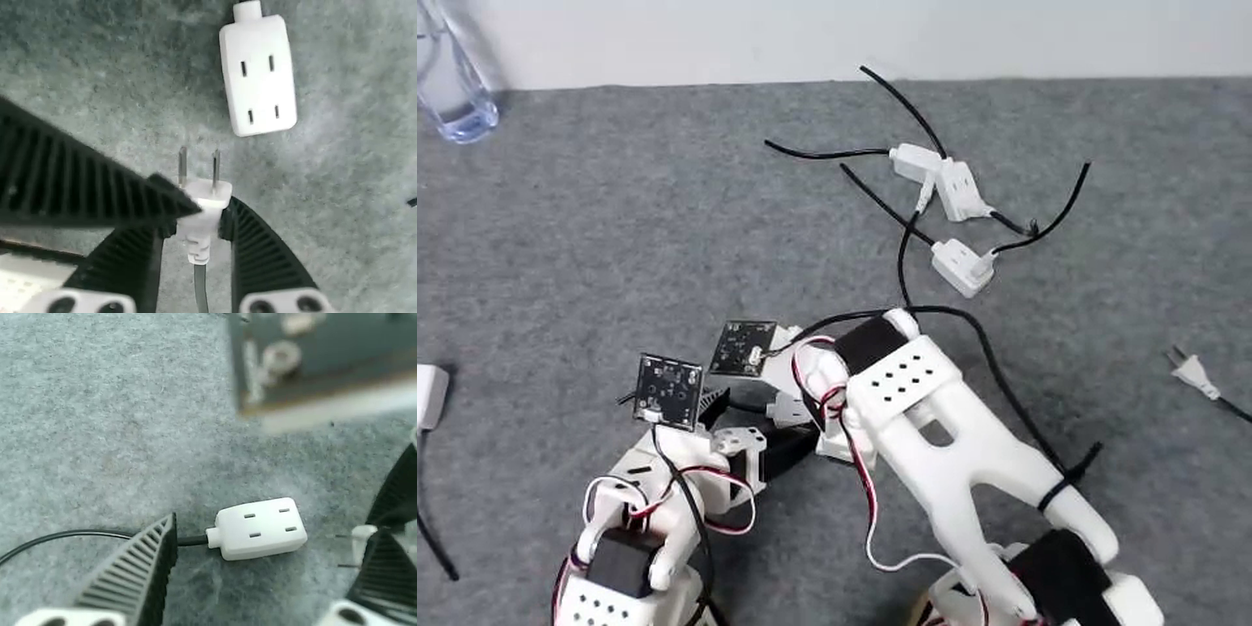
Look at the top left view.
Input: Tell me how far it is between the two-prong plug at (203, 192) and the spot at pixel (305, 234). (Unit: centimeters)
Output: 10.5 cm.
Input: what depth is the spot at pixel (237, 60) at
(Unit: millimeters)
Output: 124 mm.
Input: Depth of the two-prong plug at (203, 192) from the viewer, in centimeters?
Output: 11.0 cm.
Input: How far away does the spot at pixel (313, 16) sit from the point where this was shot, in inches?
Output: 5.2 in.
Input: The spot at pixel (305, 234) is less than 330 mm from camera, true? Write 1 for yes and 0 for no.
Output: 1
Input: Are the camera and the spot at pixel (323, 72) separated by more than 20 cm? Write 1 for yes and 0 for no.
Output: 0
